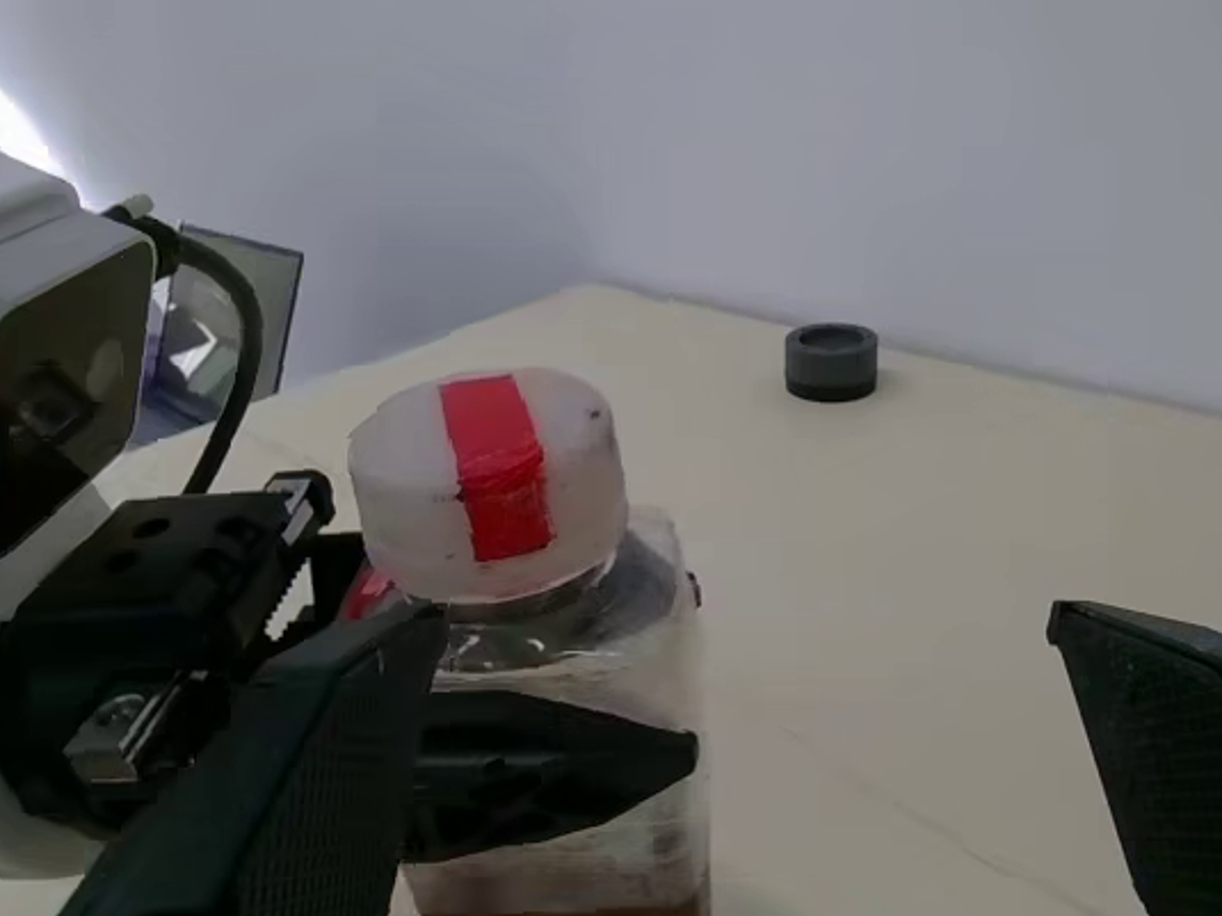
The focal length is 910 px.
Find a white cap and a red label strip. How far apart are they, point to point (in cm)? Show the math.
White cap: at (489, 473), depth ≈ 12.4 cm
Red label strip: at (489, 421), depth ≈ 13.2 cm
Offset across the image ≈ 0.8 cm
Depth offset = 13.2 - 12.4 = 0.8 cm
Total distance = sqrt(offset across the image^2 + depth offset^2) = sqrt(0.8^2 + 0.8^2) = 1.1 cm
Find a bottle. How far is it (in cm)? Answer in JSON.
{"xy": [528, 581], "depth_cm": 13.6}
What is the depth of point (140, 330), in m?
0.143
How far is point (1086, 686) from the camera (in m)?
0.098
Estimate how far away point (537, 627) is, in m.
0.142
